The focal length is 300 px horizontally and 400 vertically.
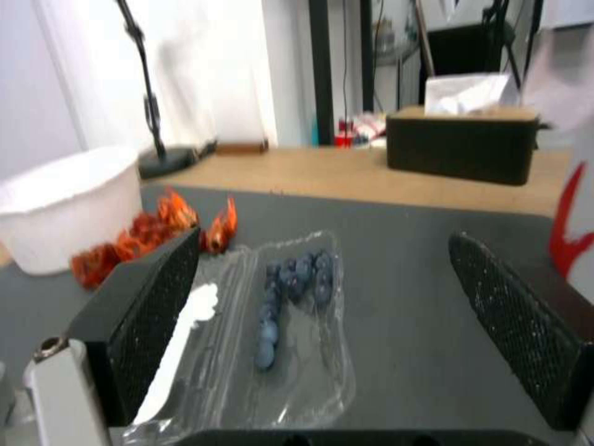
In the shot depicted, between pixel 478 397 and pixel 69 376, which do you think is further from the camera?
pixel 478 397

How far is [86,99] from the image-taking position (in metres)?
1.080

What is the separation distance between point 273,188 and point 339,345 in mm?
365

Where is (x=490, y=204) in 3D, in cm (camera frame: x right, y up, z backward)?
(28.7, 2.3, -44.4)

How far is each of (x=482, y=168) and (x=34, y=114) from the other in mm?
1374

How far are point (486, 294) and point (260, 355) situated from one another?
20.9 cm

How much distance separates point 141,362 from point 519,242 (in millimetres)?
420

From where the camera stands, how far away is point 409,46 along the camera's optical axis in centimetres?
177.0

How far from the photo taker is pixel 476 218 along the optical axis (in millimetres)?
417

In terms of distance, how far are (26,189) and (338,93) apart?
2.737 ft

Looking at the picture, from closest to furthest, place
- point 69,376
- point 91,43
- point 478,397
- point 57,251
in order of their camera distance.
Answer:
point 69,376
point 478,397
point 57,251
point 91,43

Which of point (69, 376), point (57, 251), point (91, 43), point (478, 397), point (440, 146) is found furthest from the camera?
point (91, 43)

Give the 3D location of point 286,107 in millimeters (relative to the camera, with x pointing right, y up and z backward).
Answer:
(-33, 250, -854)

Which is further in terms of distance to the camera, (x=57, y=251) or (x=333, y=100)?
(x=333, y=100)

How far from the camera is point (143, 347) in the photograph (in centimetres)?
8.0

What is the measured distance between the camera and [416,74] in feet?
7.701

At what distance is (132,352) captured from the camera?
7.5cm

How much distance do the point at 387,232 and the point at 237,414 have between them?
0.891ft

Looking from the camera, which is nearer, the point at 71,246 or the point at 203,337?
the point at 203,337

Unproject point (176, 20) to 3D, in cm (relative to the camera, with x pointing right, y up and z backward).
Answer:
(-33.4, 42.2, -82.1)

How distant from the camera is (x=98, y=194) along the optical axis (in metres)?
0.438

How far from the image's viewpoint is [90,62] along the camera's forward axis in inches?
39.51

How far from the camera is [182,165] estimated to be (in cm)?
77.4
